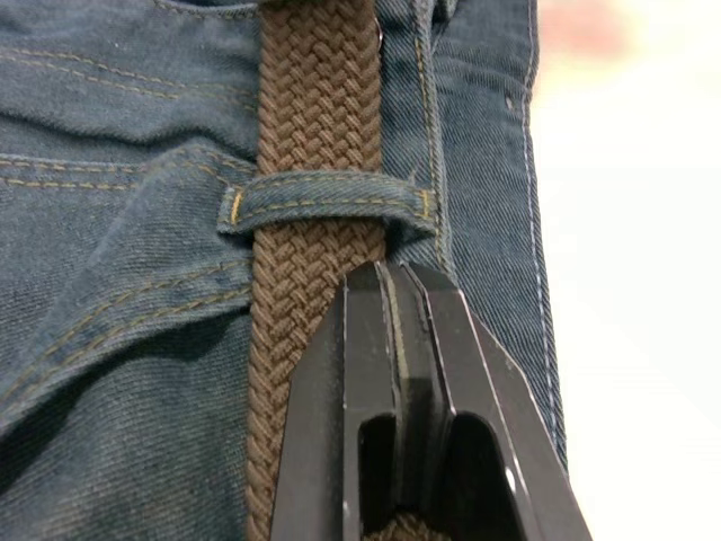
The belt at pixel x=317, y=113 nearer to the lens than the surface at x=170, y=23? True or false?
True
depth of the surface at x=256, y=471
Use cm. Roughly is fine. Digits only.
7
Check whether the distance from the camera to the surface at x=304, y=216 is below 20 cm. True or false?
True
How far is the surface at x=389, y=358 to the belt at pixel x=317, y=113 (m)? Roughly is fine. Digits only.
0.06
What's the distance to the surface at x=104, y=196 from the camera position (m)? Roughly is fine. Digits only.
0.11
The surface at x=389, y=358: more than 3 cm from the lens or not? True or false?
True
